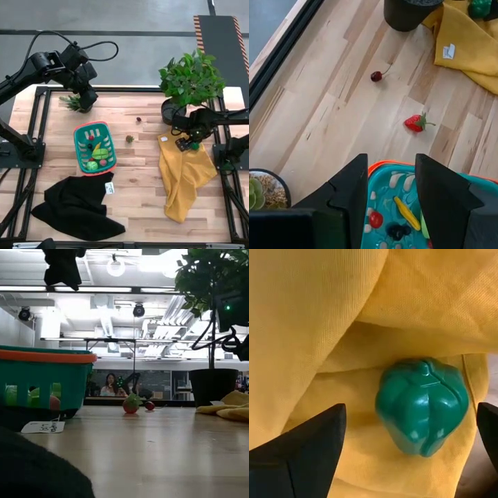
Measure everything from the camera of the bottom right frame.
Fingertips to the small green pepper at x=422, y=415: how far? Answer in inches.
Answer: ~0.2 in
